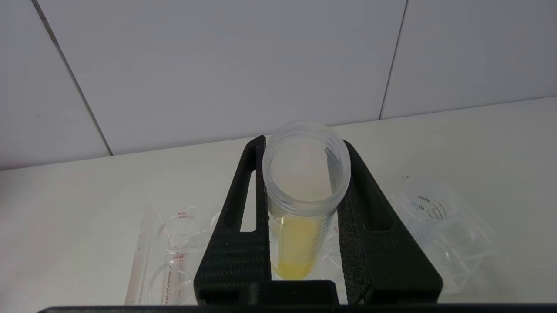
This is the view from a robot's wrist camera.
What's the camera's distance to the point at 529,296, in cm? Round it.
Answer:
The point at 529,296 sits about 23cm away.
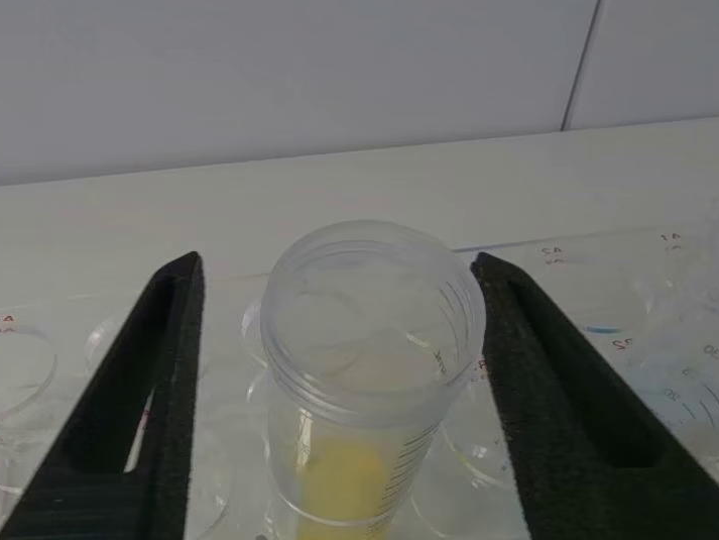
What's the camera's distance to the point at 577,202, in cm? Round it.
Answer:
The point at 577,202 sits about 35cm away.
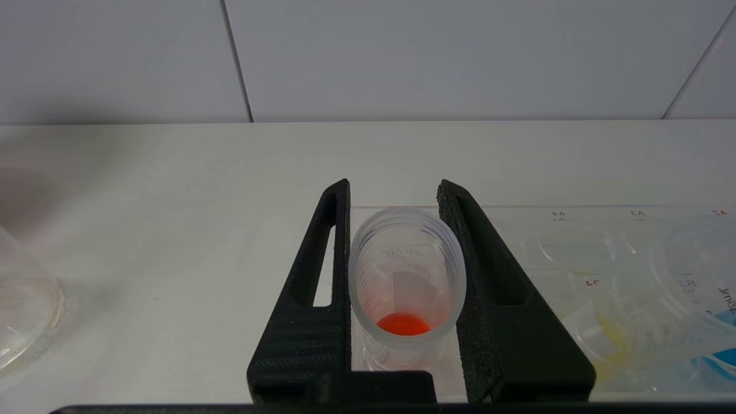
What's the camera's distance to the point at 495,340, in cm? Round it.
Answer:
The point at 495,340 sits about 7cm away.
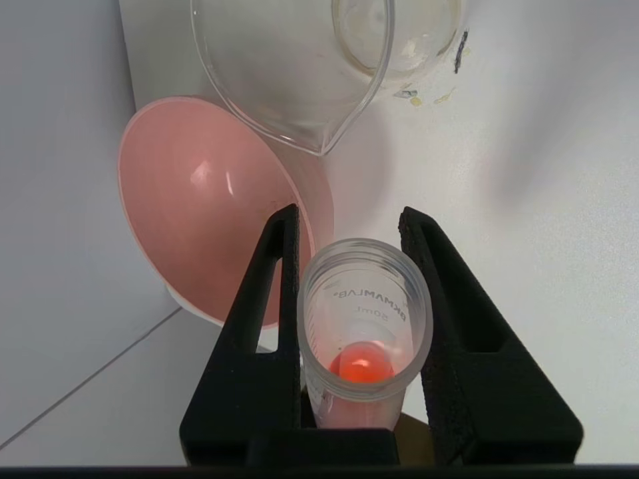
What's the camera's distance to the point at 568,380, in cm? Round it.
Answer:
The point at 568,380 sits about 28cm away.
